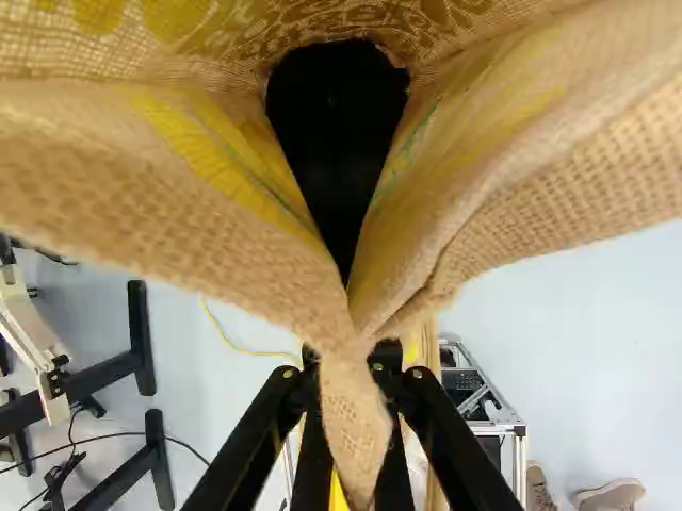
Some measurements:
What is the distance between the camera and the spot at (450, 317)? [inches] 41.9 inches
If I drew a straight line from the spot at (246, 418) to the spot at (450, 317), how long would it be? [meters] 1.080 meters
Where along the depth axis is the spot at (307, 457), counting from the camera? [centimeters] 8.8 centimeters
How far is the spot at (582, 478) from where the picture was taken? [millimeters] 1064 millimeters
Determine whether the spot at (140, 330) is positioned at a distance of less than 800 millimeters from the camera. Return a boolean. false
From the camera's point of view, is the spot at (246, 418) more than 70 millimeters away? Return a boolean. true
